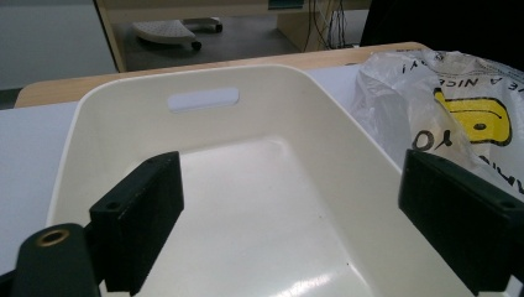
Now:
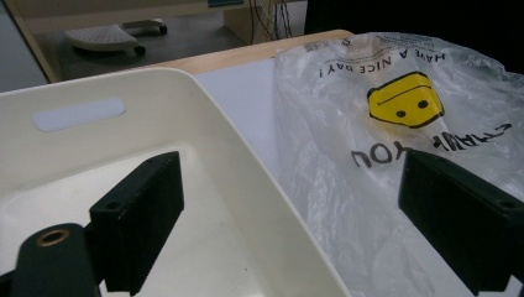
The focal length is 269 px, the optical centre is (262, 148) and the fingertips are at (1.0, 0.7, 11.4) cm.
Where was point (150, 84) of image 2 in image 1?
[265, 79]
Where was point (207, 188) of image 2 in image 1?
[302, 183]
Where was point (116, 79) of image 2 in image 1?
[239, 72]
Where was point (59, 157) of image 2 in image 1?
[175, 137]
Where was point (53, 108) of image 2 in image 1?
[184, 92]
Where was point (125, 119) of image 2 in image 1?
[236, 109]
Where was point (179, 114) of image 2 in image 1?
[284, 110]
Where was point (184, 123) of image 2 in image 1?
[286, 118]
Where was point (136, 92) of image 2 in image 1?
[252, 85]
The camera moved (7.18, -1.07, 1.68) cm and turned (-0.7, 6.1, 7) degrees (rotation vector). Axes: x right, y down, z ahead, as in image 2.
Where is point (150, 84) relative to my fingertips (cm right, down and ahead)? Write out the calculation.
Match in image 1: (265, 79)
Lens distortion: small
Corrected for the turn = (265, 79) rotated by (0.7, -6.1, -7) degrees = (228, 77)
Disparity in x = 228 - 150 = 78 px
Pixels from centre = 228 - 262 = -34 px
Depth = (focal length * move right - pixels from centre * move ahead) / disparity = (269 * 7.18 - (-34) * 1.68) / 78 = (1931.42 - (-57.12)) / 78 = 1988.54 / 78 = 25.5 cm
Right of the camera = (x - centre x) * depth / focal length = (150 - 262) * 25.5 / 269 = -10.6 cm
Down from the camera = (y - centre y) * depth / focal length = (84 - 148) * 25.5 / 269 = -6.1 cm
From the fingertips = (right, down, depth) - fingertips = (-10.6, -6.1, 25.5) - (1.0, 0.7, 11.4) = (-11.6, -6.8, 14.1) cm
Between the fingers? no
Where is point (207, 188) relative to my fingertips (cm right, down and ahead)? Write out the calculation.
Match in image 1: (302, 183)
Lens distortion: small
Corrected for the turn = (302, 183) rotated by (0.7, -6.1, -7) degrees = (277, 176)
Disparity in x = 277 - 207 = 70 px
Pixels from centre = 277 - 262 = 15 px
Depth = (focal length * move right - pixels from centre * move ahead) / disparity = (269 * 7.18 - 15 * 1.68) / 70 = (1931.42 - 25.2) / 70 = 1906.22 / 70 = 27.2 cm
Right of the camera = (x - centre x) * depth / focal length = (207 - 262) * 27.2 / 269 = -5.6 cm
Down from the camera = (y - centre y) * depth / focal length = (188 - 148) * 27.2 / 269 = 4.0 cm
From the fingertips = (right, down, depth) - fingertips = (-5.6, 4.0, 27.2) - (1.0, 0.7, 11.4) = (-6.6, 3.3, 15.8) cm
Between the fingers? no
